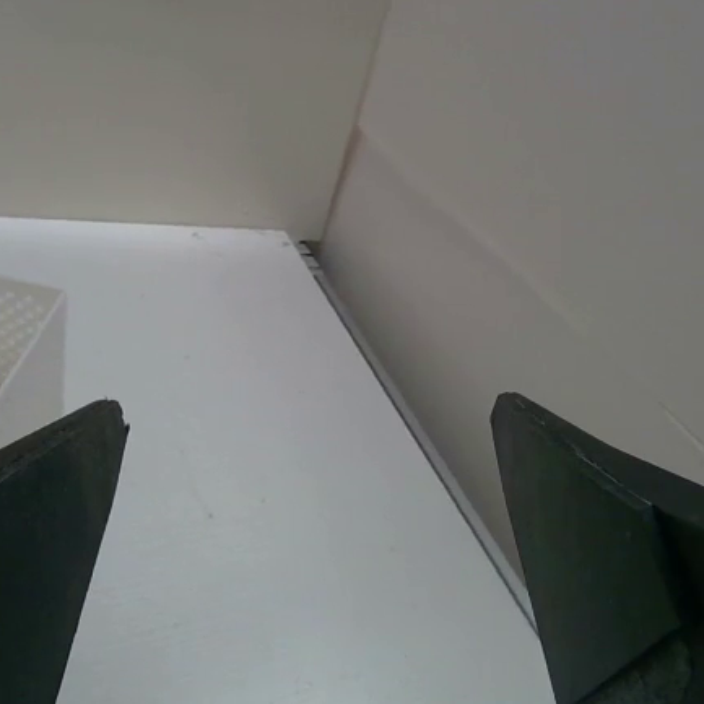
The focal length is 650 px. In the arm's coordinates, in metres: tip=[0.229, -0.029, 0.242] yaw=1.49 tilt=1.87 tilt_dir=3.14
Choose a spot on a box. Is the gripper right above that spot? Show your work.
Box: at (18, 365)
Spot straight below the gripper: below the image
Gap right in the image ≈ -0.138 m
Gap up in the image ≈ 0.163 m
Image right, in the arm's axes = (cos(yaw), sin(yaw)) = (cos(1.49), sin(1.49)) = (0.081, 0.997)
Image up, in the arm's axes = (-sin(yaw), cos(yaw)) = (-0.997, 0.081)
Move = gap right × image right + gap up × image up = -0.138 × (0.081, 0.997) + 0.163 × (-0.997, 0.081) = (-0.174, -0.124) m
Goal = tip + move = (0.229, -0.029) + (-0.174, -0.124) = (0.055, -0.153) m
Distance to move = √((-0.174)² + (-0.124)²) = 0.214 m
Lined up (within 0.02 m)? 0.214 ≥ 0.02, so no
